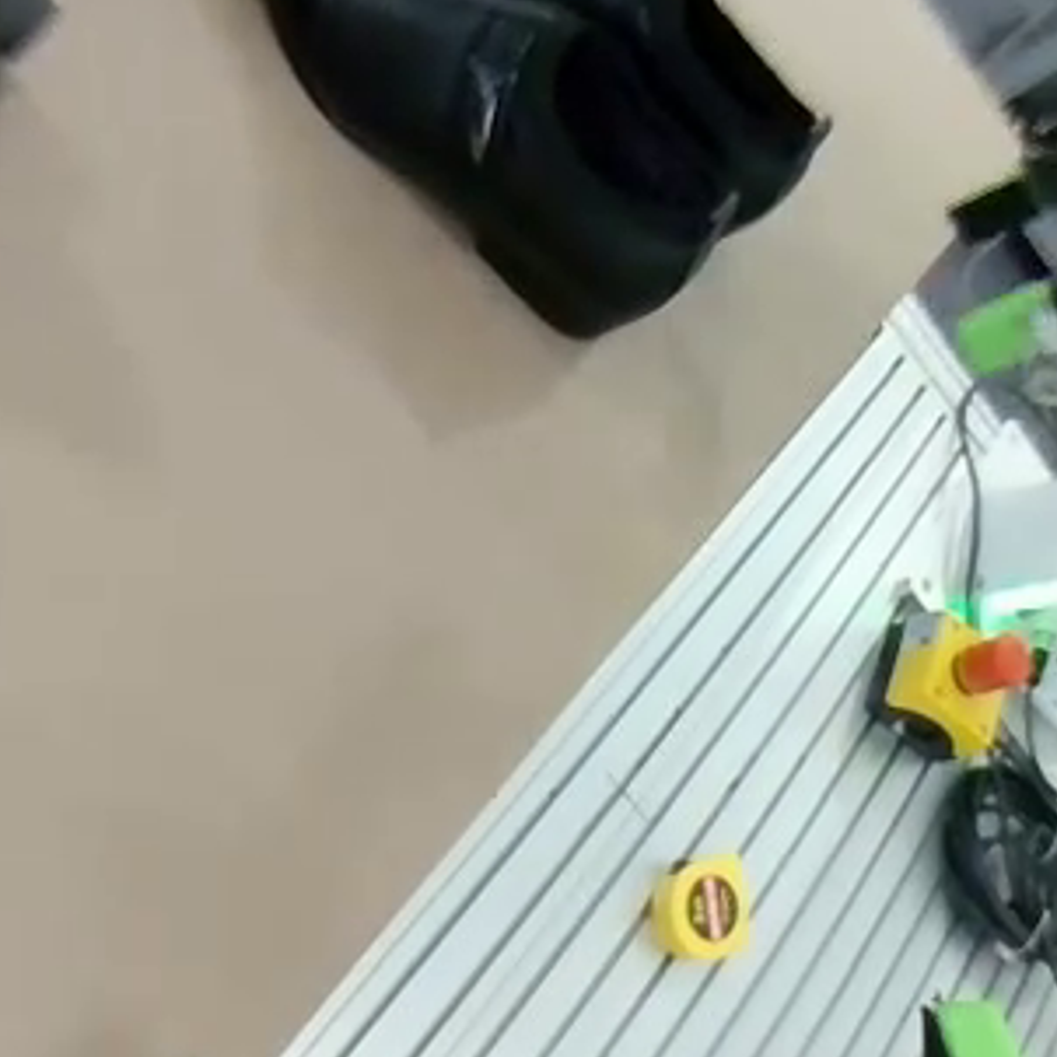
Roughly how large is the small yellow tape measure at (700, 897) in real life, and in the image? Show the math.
True span ~ 5.8 cm
Endpoints: (700, 859), (700, 960)
Apparent span = 960 - 859 = 101 px
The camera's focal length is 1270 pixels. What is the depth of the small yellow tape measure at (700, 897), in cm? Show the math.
Depth = focal length * true span / apparent span = 1270 * 5.8 / 101 = 72.9 cm
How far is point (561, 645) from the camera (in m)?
0.557
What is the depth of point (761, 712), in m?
0.808
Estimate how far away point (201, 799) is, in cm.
45.2
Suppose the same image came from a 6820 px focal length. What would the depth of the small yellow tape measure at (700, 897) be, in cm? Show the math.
Depth = focal length * true span / apparent span = 6820 * 5.8 / 101 = 391.6 cm
